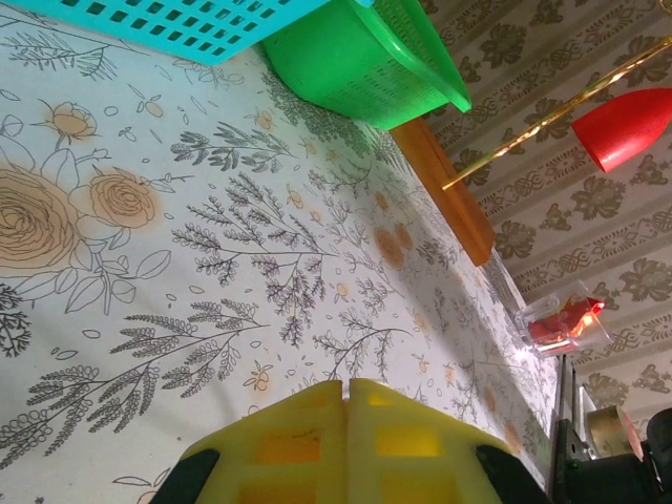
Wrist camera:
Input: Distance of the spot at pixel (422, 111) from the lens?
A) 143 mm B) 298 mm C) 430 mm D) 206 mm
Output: C
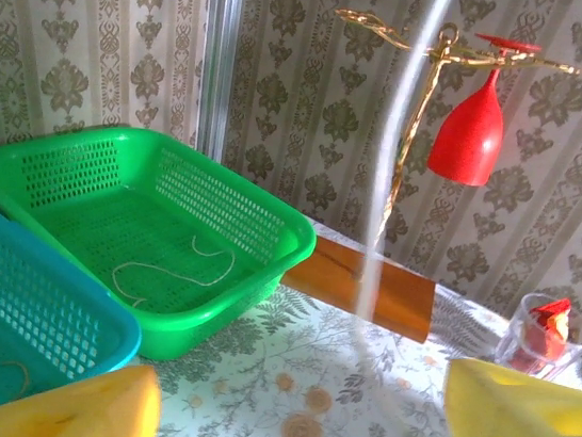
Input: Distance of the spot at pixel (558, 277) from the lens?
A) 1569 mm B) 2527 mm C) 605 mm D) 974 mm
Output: C
